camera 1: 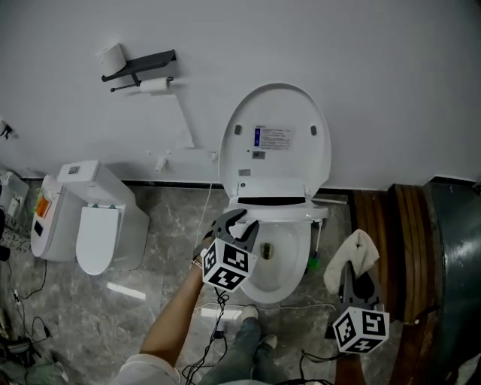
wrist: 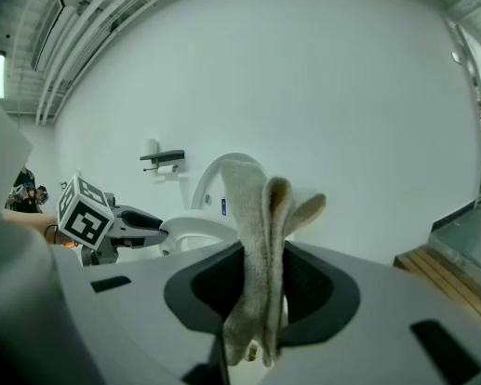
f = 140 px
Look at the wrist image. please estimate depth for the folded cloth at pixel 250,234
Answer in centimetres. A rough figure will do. 10 centimeters.
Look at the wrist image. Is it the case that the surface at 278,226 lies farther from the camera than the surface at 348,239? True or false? False.
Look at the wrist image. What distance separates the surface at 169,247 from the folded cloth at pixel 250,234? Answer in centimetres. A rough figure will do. 28 centimeters.
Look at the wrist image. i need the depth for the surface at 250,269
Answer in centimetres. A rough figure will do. 9 centimeters.
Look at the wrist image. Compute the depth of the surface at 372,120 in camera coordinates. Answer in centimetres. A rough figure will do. 46 centimeters.
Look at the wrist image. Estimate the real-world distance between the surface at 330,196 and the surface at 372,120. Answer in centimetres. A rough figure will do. 47 centimeters.
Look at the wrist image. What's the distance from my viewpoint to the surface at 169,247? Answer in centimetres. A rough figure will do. 30 centimeters.
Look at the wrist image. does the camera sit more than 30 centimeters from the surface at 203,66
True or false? True.
